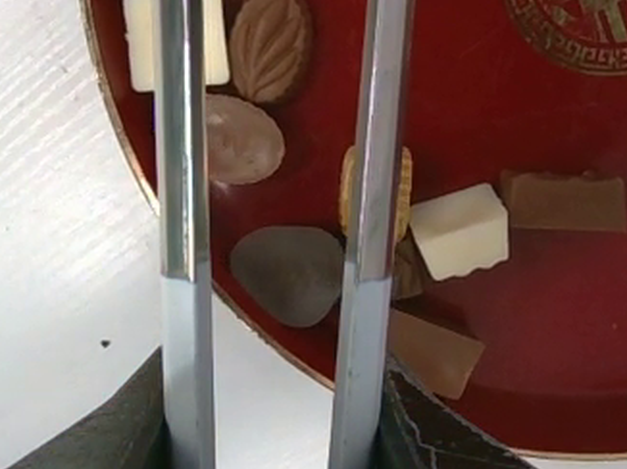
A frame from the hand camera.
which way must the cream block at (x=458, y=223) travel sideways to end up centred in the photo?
left

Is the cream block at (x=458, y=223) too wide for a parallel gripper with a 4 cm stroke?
nope

